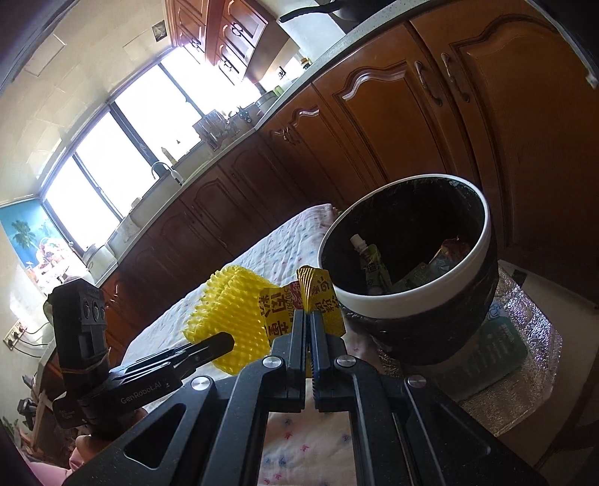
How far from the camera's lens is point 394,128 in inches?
21.52

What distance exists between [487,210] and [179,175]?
2.034 m

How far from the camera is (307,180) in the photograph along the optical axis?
1.438 metres

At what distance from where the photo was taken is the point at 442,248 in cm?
22.4

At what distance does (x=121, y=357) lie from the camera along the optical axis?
84.1 centimetres

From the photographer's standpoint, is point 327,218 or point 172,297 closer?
point 327,218

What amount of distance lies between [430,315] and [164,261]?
1717mm

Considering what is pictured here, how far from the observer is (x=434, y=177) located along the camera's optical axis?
0.242m

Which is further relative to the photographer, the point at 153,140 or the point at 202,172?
the point at 153,140

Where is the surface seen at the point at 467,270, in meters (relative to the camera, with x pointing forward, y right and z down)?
(0.143, 0.124, 0.010)

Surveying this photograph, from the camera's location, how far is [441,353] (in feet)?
0.649

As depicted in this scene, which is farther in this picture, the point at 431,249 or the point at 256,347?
the point at 431,249

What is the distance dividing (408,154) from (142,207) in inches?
82.56

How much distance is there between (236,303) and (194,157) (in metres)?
1.975

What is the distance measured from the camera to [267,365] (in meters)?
0.075

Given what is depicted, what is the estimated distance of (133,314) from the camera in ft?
3.833

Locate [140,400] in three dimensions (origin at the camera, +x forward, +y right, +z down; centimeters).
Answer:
(8.6, -9.1, 8.0)

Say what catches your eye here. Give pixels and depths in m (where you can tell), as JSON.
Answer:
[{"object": "snack wrapper", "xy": [318, 295], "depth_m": 0.131}, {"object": "bright window", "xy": [112, 150]}, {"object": "bin", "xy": [412, 299], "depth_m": 0.157}]
